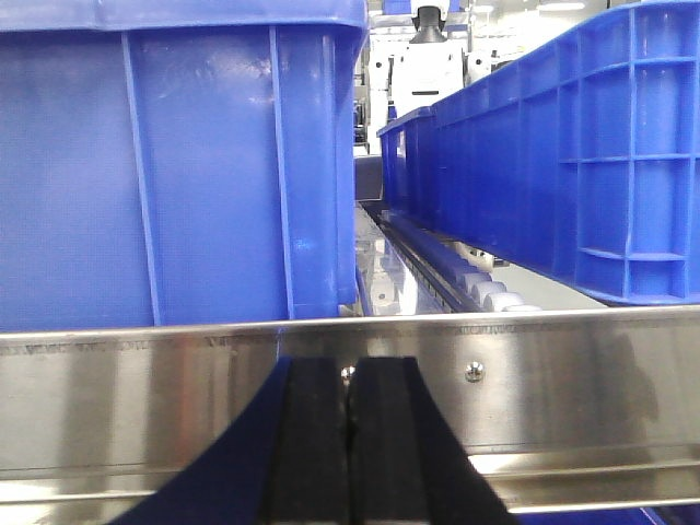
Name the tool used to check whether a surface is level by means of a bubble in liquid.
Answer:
A spirit level
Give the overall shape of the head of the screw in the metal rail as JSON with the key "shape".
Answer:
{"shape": "round"}
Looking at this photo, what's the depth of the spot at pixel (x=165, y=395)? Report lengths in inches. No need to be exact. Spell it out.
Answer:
eleven inches
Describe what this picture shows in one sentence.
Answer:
Dark gripper fingers point toward a shiny metal rail, with blue plastic bins on either side and white machinery in the background.
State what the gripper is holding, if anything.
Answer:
Nothing; it's not holding anything.
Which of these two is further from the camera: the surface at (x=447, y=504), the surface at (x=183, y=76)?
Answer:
the surface at (x=183, y=76)
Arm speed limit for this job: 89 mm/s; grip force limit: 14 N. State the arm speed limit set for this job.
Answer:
89 mm/s
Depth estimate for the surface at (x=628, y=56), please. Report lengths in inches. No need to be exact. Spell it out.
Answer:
eleven inches
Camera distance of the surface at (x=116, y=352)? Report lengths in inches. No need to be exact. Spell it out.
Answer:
eleven inches
